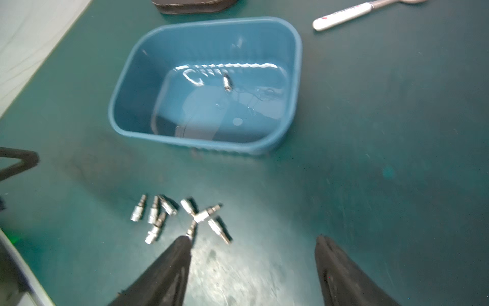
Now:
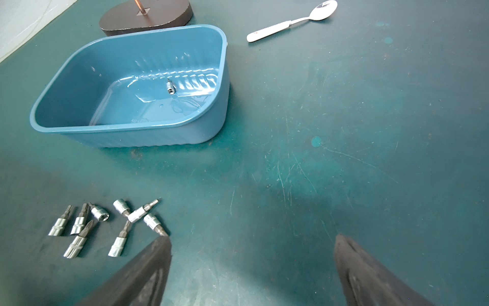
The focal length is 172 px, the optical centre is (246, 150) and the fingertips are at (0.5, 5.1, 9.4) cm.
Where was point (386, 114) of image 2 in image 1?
[487, 151]
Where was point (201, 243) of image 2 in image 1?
[260, 255]
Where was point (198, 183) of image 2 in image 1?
[257, 196]
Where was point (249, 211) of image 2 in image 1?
[308, 234]
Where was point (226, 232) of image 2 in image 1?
[284, 250]
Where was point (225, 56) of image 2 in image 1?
[299, 69]
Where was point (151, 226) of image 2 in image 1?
[216, 231]
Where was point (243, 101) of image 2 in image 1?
[304, 108]
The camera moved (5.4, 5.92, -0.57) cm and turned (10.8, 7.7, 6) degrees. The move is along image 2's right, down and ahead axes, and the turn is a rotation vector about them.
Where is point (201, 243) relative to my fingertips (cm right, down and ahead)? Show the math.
Same point in image 1: (260, 255)
Lens distortion: small
Corrected for the turn = (260, 255) rotated by (-10.8, -7.7, -6) degrees = (252, 304)
Disparity in y = 304 - 243 = 61 px
Pixels from centre = 304 - 150 = 154 px
Depth = (focal length × move down - pixels from centre × move ahead) / disparity = (172 × 5.92 - 154 × (-0.57)) / 61 = (1018.24 - (-87.78)) / 61 = 1106.02 / 61 = 18.1 cm
Right of the camera ≈ -4.9 cm
Down from the camera ≈ 9.1 cm
From the fingertips = (right, down, depth) - fingertips = (-4.9, 9.1, 18.1) - (0.5, 5.1, 9.4) = (-5.4, 4.0, 8.7) cm
Would the fingertips close on that exact spot? no
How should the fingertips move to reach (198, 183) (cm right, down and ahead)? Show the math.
Same point in image 1: (257, 196)
Lens distortion: small
Corrected for the turn = (257, 196) rotated by (-10.8, -7.7, -6) degrees = (241, 233)
Disparity in y = 233 - 183 = 50 px
Pixels from centre = 233 - 150 = 83 px
Depth = (focal length × move down - pixels from centre × move ahead) / disparity = (172 × 5.92 - 83 × (-0.57)) / 50 = (1018.24 - (-47.31)) / 50 = 1065.55 / 50 = 21.3 cm
Right of the camera ≈ -6.0 cm
Down from the camera ≈ 3.8 cm
From the fingertips = (right, down, depth) - fingertips = (-6.0, 3.8, 21.3) - (0.5, 5.1, 9.4) = (-6.5, -1.3, 11.9) cm
Would the fingertips close on that exact spot? no
